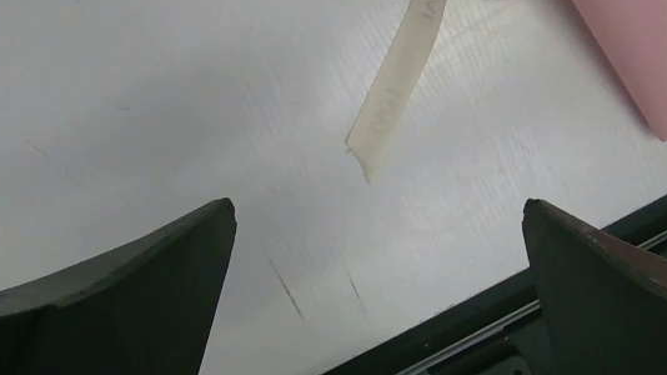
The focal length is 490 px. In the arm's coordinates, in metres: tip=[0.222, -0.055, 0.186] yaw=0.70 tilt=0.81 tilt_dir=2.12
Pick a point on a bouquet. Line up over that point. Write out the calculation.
Bouquet: at (661, 21)
Going straight down, the gripper lands at: (339, 157)
Error right in the image ≈ 0.186 m
Error up in the image ≈ 0.083 m
Image right, in the arm's axes = (cos(yaw), sin(yaw)) = (cos(0.70), sin(0.70)) = (0.765, 0.644)
Image up, in the arm's axes = (-sin(yaw), cos(yaw)) = (-0.644, 0.765)
Move = error right · image right + error up · image up = 0.186 · (0.765, 0.644) + 0.083 · (-0.644, 0.765) = (0.089, 0.183) m
Goal = tip + move = (0.222, -0.055) + (0.089, 0.183) = (0.311, 0.128) m
Length of the move = √(0.089² + 0.183²) = 0.203 m
Lined up before moving (within 0.02 m)? 0.203 ≥ 0.02, so no
